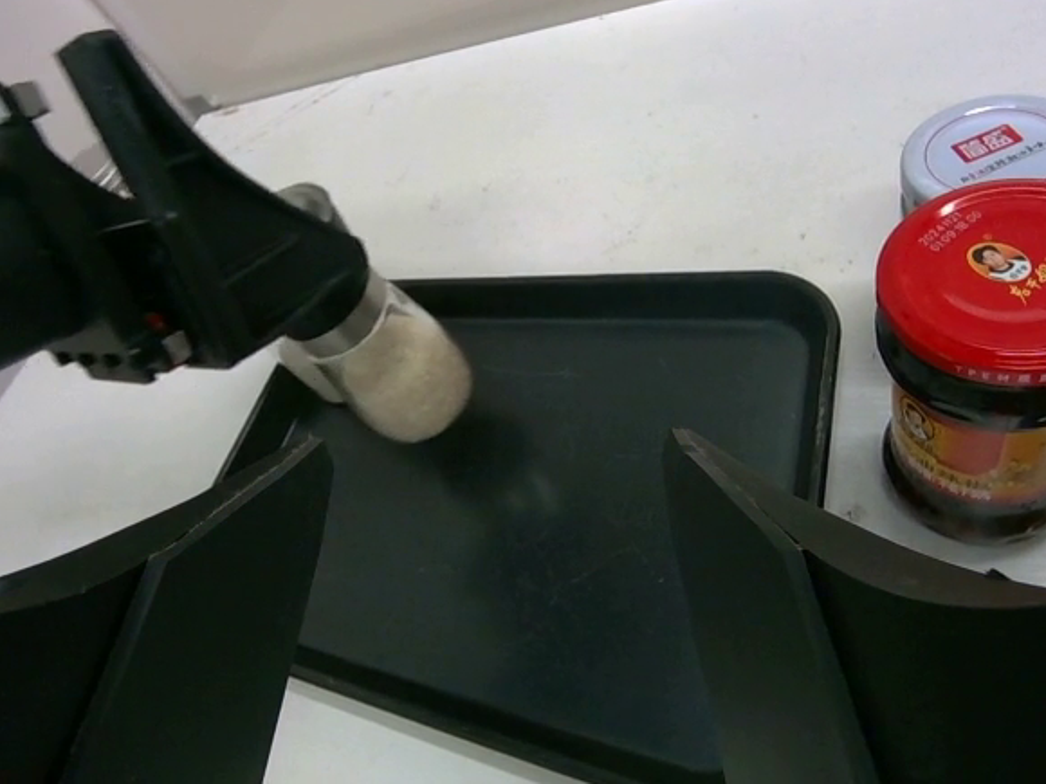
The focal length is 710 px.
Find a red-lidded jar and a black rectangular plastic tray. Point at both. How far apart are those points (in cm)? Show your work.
Red-lidded jar: pixel (987, 271), depth ~ 18.9 cm
Black rectangular plastic tray: pixel (498, 599), depth ~ 33.9 cm
Offset in the image plane ~ 19.4 cm
Depth offset = 33.9 - 18.9 = 15.0 cm
Distance = sqrt(offset in the image plane**2 + depth offset**2) = sqrt(19.4**2 + 15.0**2) = 24.5 cm
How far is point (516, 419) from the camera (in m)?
0.40
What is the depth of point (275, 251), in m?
0.25
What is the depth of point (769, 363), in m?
0.35
